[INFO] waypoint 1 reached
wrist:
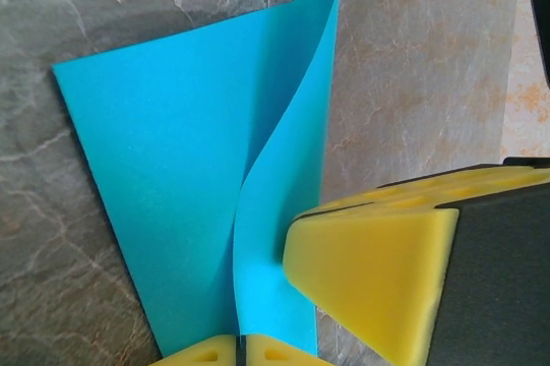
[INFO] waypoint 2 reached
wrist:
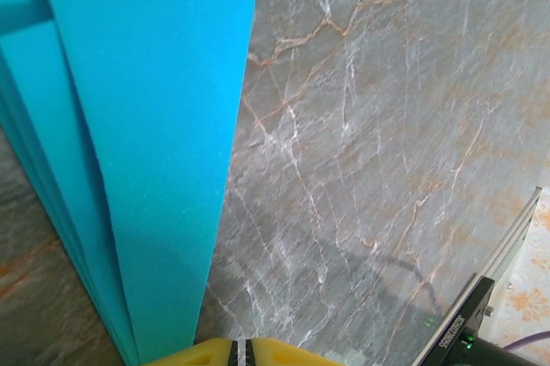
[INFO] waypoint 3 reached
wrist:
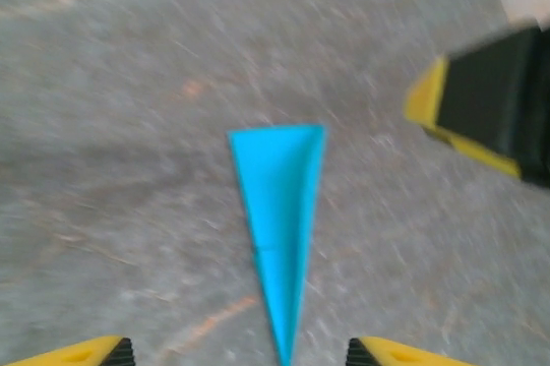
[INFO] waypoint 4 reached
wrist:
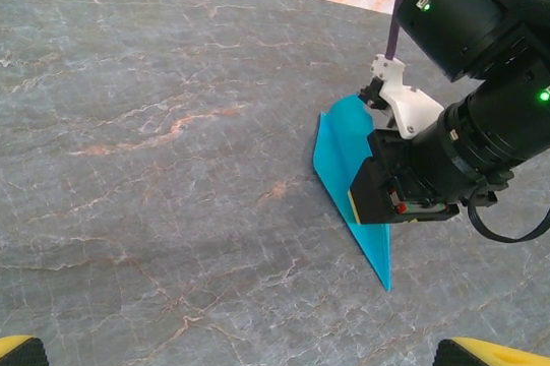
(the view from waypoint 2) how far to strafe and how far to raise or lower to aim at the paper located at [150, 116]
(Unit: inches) 0.5 in to the left, then 2.3 in up.
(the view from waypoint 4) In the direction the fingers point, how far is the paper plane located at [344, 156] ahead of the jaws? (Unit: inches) 11.9 in.
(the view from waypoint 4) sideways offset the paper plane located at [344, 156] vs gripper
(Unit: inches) 3.9 in to the right.
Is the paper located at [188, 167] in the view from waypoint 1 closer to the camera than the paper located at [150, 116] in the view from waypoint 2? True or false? False.
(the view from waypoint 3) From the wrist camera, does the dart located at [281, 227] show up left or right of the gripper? Right.
